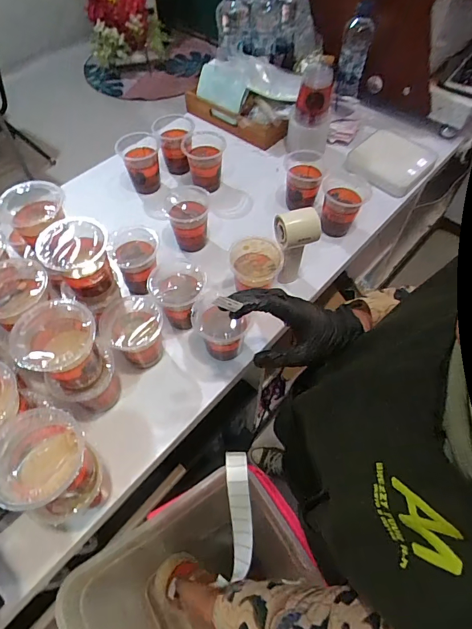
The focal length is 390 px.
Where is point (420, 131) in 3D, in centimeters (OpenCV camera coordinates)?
(45.8, -45.4, 95.8)

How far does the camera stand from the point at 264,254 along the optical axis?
653 mm

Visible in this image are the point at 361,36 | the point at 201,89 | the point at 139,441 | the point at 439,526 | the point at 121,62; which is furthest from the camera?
the point at 121,62

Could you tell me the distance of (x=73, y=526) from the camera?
0.518m

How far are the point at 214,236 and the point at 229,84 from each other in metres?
0.380

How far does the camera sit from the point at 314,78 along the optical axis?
77.3 cm

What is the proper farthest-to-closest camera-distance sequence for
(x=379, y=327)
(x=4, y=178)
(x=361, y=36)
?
(x=4, y=178) > (x=361, y=36) > (x=379, y=327)

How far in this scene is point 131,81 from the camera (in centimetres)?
249.8

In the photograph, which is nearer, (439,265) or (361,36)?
(361,36)

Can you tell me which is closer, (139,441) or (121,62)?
(139,441)

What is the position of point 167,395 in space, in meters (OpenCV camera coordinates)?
(-0.107, 0.127, 0.607)

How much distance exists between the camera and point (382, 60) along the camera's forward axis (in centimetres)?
90.8

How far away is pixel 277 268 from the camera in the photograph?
0.626m

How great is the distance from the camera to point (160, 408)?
60.1 cm

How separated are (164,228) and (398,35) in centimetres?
68.6

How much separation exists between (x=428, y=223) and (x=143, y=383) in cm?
169.3

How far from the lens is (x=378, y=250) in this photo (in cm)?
126.0

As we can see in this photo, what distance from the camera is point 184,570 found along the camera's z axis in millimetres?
671

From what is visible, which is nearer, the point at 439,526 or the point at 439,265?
the point at 439,526

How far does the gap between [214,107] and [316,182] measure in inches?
15.09

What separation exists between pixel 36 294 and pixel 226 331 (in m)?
0.249

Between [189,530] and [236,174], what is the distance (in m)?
0.805

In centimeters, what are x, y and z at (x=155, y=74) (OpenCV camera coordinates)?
(-52.0, -154.4, 249.5)
